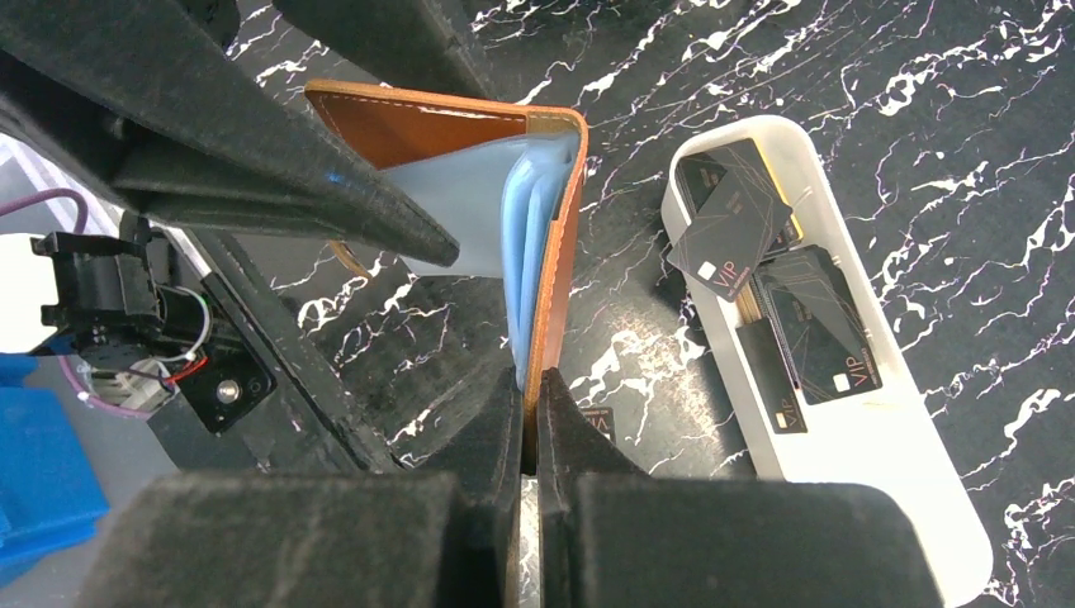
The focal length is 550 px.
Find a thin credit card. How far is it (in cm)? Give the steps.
Position in the image: (800, 284)
Edge pixels: (787, 252), (842, 395)
Span in pixels = sqrt((842 - 787)**2 + (395 - 252)**2) = 153 px
Actual span ~ 10.6 cm
Depth = focal length * actual span / span in pixels = 550 * 10.6 / 153 = 38.1 cm
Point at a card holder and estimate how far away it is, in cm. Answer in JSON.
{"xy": [401, 126], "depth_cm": 14.2}
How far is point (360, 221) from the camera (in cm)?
13.0
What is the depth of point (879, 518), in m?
0.032
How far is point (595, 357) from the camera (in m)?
0.453
